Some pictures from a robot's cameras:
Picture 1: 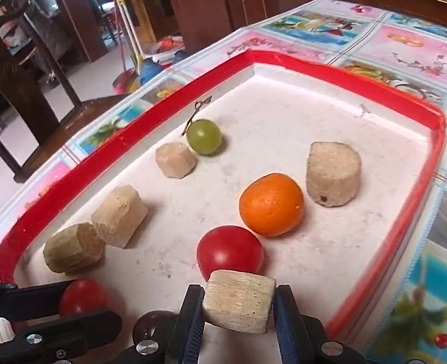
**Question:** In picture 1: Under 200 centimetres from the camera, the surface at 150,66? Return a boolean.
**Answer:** true

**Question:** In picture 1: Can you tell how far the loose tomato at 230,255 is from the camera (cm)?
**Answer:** 12.7 centimetres

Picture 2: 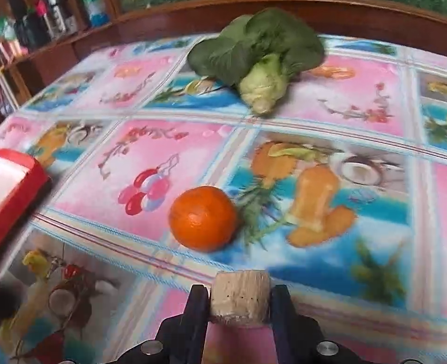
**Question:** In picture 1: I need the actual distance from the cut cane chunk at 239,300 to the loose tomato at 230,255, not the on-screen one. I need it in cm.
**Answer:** 2.5 centimetres

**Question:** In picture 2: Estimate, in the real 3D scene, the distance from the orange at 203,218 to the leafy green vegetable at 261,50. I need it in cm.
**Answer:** 17.3 centimetres

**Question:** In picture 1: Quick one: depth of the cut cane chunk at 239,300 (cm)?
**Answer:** 10.6 centimetres

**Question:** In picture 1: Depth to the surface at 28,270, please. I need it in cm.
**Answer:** 17.9 centimetres

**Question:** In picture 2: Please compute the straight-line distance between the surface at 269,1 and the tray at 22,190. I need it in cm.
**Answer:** 103.2 centimetres

